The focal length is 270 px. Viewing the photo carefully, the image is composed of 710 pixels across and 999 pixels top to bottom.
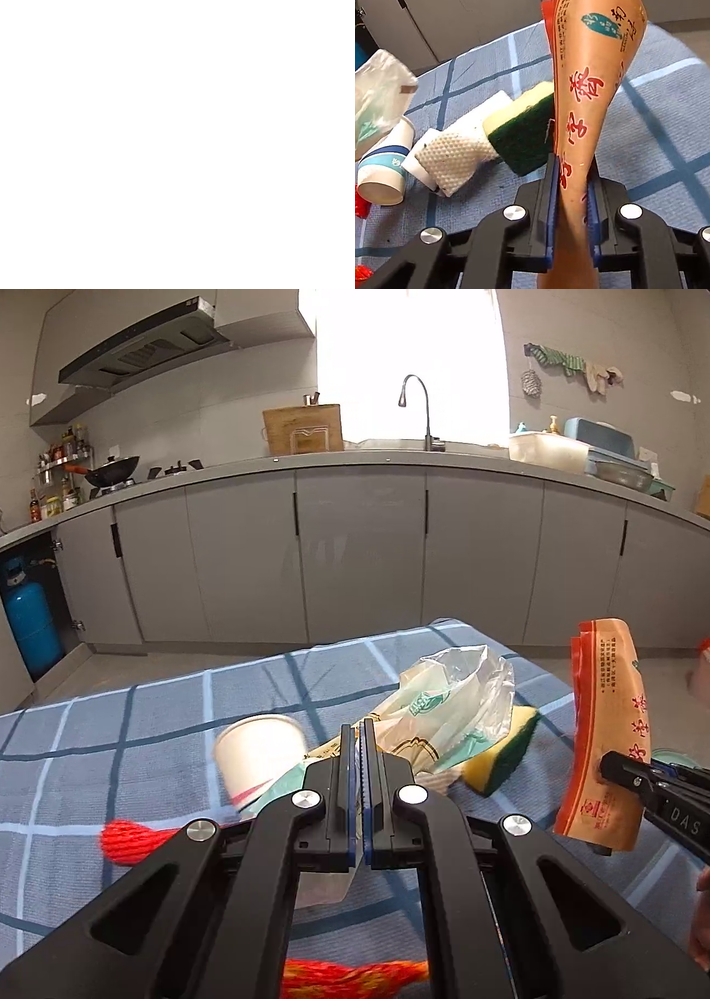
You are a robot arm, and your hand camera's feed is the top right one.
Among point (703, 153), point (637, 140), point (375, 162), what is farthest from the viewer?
point (375, 162)

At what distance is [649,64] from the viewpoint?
240 mm

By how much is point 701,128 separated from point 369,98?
0.229 m

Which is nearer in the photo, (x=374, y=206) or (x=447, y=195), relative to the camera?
(x=447, y=195)

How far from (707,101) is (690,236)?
0.528 ft

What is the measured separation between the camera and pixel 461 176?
0.219 metres

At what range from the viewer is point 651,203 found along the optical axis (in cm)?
16.2

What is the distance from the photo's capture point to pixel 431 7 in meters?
1.252

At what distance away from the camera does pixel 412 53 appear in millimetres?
1586

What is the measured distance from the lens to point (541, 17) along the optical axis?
44.38 inches

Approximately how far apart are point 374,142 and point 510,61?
234 millimetres

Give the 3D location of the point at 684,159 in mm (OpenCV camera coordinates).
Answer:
(105, 14, 168)

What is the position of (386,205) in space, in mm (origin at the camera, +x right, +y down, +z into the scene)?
(-162, 74, 264)

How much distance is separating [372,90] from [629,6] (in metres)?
0.149

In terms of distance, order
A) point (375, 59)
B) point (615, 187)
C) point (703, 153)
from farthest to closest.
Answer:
point (703, 153) → point (375, 59) → point (615, 187)

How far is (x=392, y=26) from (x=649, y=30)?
167.7 centimetres

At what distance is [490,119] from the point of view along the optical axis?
201 mm

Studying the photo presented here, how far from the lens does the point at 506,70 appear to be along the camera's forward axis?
335 millimetres

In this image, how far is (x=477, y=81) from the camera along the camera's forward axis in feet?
1.135

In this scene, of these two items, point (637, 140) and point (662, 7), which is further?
point (662, 7)

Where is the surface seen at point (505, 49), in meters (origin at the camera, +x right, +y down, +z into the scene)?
(-0.042, -0.136, 0.374)

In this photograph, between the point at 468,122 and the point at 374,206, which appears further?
the point at 374,206

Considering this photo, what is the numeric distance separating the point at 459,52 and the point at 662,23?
3.634ft
